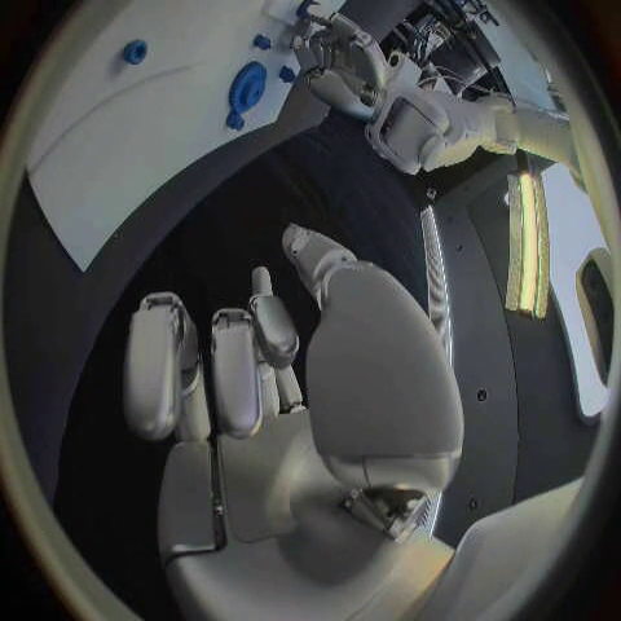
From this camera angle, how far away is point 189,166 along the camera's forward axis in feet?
0.592

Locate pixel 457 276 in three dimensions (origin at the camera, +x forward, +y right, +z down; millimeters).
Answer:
(1481, 1672, -309)

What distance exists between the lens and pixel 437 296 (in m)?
1.557

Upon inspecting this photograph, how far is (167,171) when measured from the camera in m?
0.143

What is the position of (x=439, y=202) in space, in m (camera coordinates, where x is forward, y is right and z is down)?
(2.118, 2.154, -1.402)

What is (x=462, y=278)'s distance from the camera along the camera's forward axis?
1.425 metres

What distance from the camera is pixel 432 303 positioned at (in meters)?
1.567

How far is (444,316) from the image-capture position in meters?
1.421

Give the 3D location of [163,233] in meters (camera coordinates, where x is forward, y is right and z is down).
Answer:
(0.214, -0.224, -0.099)

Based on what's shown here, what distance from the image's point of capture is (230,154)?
0.256 meters

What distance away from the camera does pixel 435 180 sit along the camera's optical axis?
197.5cm

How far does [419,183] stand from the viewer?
2098 mm

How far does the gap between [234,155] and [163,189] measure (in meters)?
0.167
